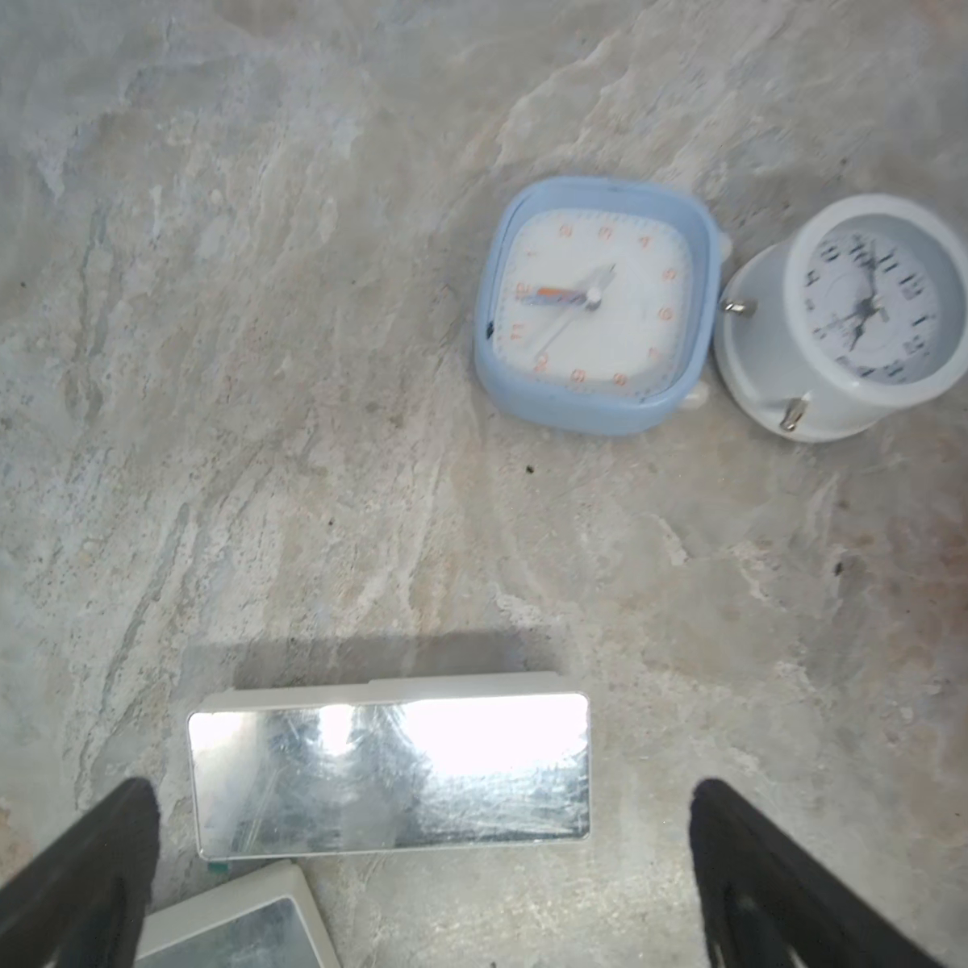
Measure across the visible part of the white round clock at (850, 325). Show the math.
Real size ≈ 7.3 cm
Endpoints: (801, 227), (893, 411)
Apparent size = √((893 − 801)² + (411 − 227)²) = 206 px
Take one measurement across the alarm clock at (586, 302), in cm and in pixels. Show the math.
Real size ≈ 8.9 cm
Endpoints: (482, 282), (712, 327)
Apparent size = √((712 − 482)² + (327 − 282)²) = 234 px
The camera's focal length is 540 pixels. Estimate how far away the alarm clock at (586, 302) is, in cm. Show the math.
Distance from the camera = focal length × real size ÷ apparent size = 540 × 8.9 ÷ 234 = 20.5 cm
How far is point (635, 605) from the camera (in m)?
0.242
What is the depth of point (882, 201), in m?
0.211
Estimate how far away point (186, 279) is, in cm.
25.8
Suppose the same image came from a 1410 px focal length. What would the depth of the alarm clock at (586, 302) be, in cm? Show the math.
Distance from the camera = focal length × real size ÷ apparent size = 1410 × 8.9 ÷ 234 = 53.6 cm
